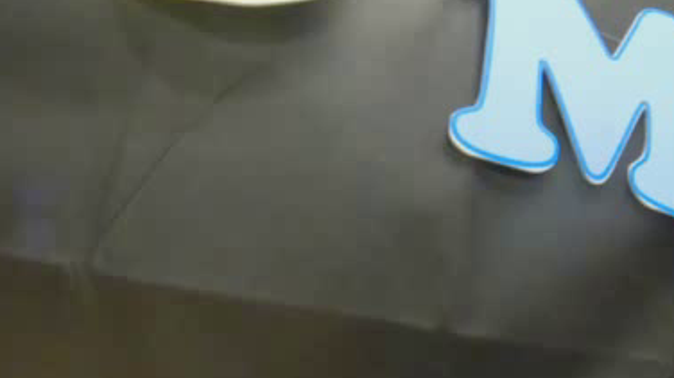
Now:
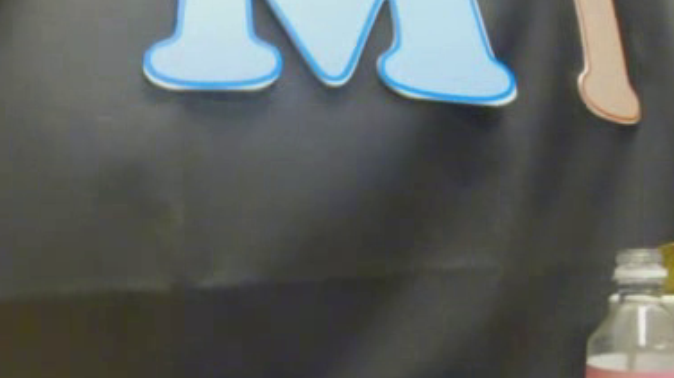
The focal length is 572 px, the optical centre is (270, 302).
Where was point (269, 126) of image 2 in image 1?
[537, 206]
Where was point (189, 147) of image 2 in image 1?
[472, 208]
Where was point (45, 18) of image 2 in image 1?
[361, 53]
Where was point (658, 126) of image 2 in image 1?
out of view
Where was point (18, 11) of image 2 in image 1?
[337, 39]
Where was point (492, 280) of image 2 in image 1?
[666, 373]
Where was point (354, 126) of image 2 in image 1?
[599, 221]
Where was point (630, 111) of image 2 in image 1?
out of view
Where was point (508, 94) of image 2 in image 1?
out of view
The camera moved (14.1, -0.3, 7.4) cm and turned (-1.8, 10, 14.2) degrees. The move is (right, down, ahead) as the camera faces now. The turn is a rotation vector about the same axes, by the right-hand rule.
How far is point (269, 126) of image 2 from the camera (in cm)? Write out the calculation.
Match in image 1: (537, 206)
Lens distortion: too large to triangulate
Estimated depth ~ 49.4 cm
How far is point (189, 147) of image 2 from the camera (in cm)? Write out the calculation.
Match in image 1: (472, 208)
Lens distortion: too large to triangulate
Estimated depth ~ 47.7 cm
